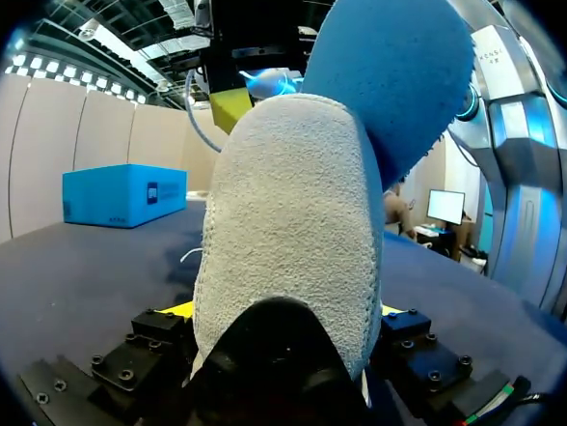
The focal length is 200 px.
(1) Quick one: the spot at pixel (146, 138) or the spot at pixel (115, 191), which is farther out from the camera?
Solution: The spot at pixel (146, 138)
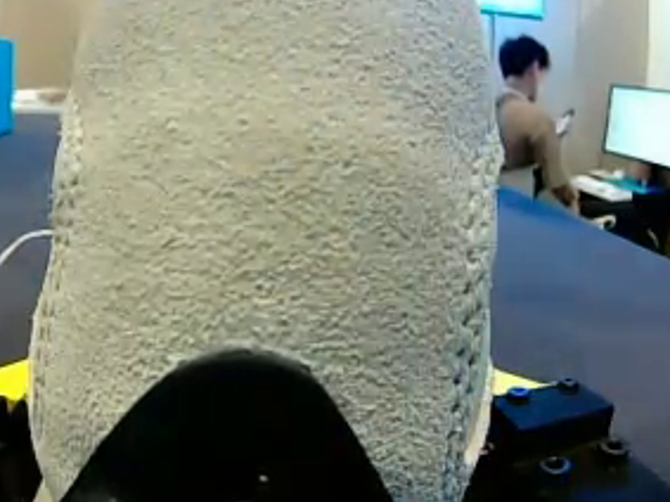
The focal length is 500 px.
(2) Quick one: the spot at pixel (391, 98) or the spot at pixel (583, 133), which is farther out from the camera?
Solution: The spot at pixel (583, 133)
